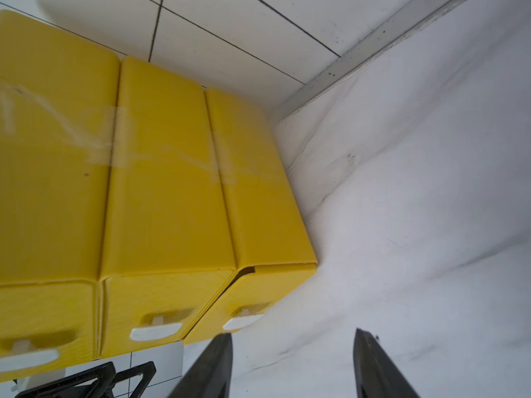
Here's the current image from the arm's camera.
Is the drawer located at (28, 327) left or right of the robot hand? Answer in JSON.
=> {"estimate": "left"}
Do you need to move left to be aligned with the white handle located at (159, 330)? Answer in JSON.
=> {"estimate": true}
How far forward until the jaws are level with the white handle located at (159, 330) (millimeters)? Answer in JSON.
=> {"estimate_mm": 68}
